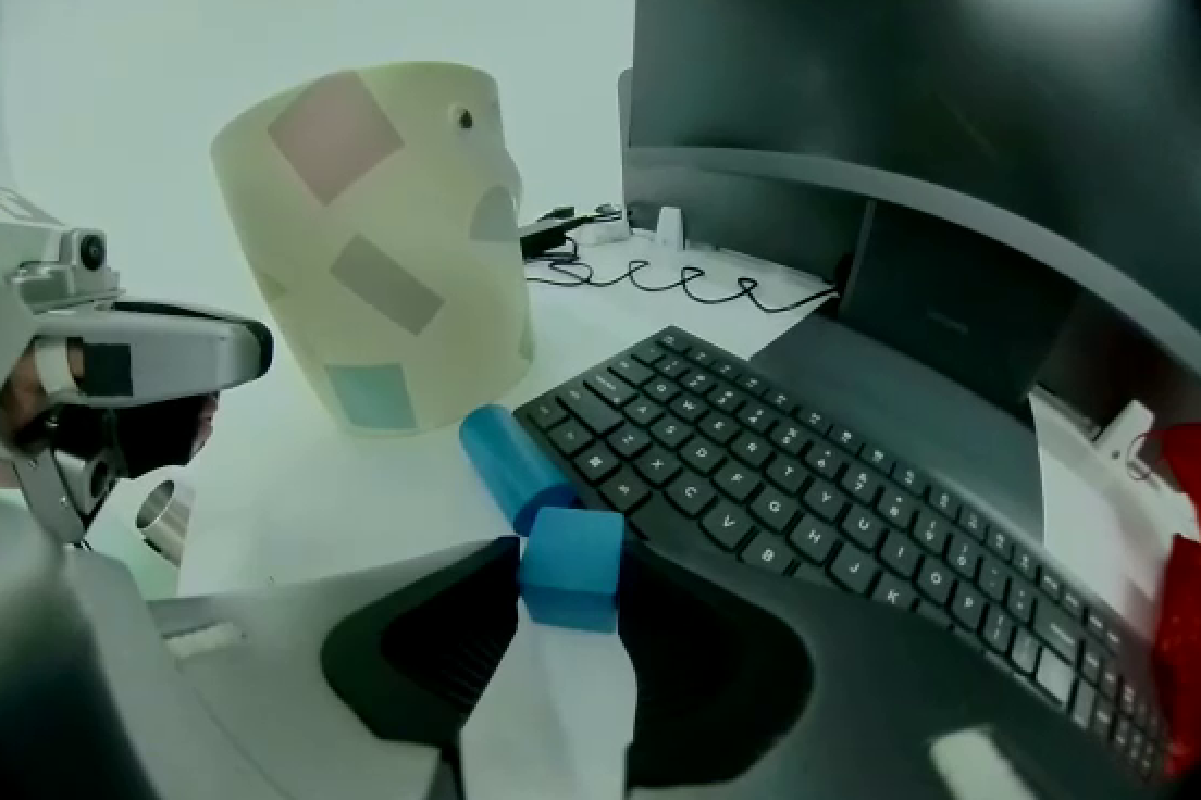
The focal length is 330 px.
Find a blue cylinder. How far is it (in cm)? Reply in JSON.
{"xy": [516, 470], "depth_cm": 12.8}
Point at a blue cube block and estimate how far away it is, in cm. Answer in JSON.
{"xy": [568, 575], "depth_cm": 9.5}
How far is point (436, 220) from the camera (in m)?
0.135
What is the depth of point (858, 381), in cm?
17.8
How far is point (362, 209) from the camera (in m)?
0.114
